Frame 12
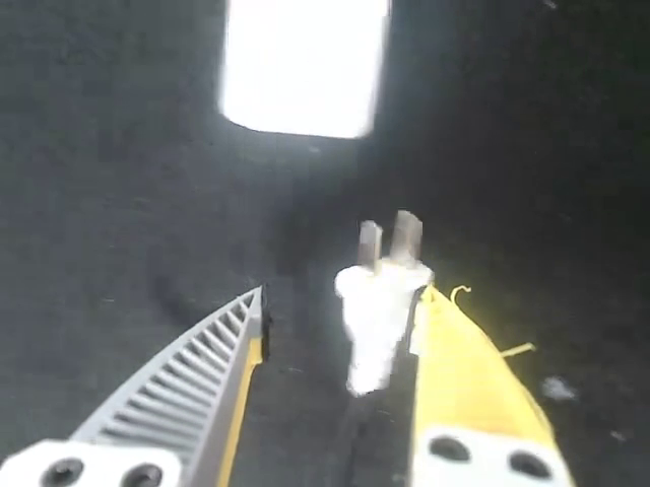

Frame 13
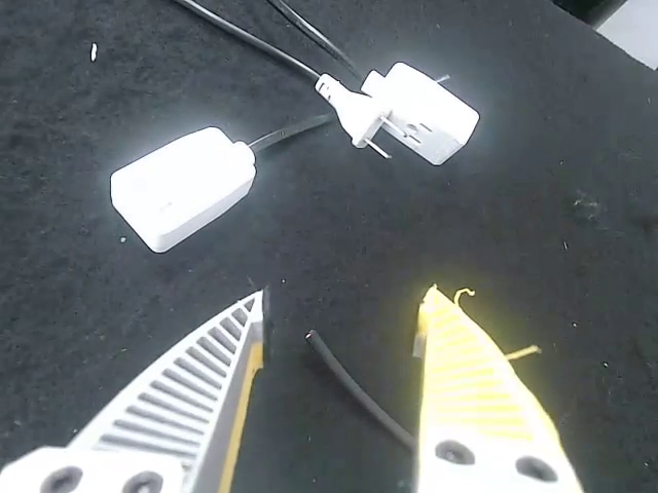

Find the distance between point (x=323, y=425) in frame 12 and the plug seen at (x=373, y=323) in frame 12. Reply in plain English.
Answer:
Best guess: 4.0 cm.
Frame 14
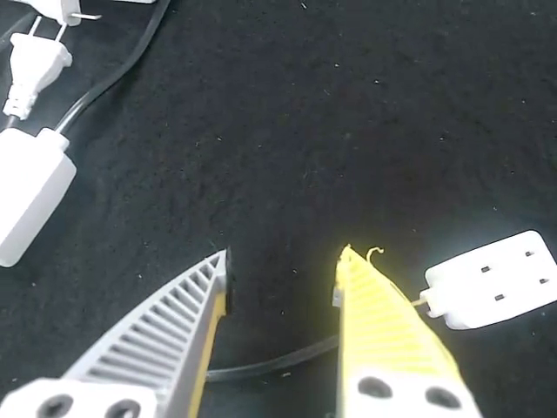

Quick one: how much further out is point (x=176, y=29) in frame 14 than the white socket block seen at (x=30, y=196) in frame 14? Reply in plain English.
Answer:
That's about 6.2 cm.
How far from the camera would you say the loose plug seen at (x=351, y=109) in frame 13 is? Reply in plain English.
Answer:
Around 21.9 cm.
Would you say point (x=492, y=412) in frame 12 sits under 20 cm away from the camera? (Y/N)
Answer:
Y
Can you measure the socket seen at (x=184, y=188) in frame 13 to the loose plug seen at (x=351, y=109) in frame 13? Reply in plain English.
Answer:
roughly 9.0 cm
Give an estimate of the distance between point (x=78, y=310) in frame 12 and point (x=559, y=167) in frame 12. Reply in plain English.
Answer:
About 13.9 cm.
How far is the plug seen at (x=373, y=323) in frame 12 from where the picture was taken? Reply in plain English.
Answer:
Depth: 12.5 cm.
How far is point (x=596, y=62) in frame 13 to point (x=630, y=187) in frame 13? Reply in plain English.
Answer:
Best guess: 10.6 cm.
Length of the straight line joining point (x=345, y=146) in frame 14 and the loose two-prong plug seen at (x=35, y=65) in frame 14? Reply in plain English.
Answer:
My estimate is 14.9 cm.
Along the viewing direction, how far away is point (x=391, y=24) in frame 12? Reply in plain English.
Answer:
Its depth is about 10.1 cm.
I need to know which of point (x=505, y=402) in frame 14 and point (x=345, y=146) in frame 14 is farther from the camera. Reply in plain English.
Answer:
That's point (x=345, y=146) in frame 14.
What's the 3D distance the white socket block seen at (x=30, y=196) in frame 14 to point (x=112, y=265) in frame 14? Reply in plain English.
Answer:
Approximately 4.0 cm.
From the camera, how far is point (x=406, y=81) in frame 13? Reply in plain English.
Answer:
I'd say 21.7 cm.
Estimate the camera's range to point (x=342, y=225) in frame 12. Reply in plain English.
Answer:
Depth: 11.7 cm.
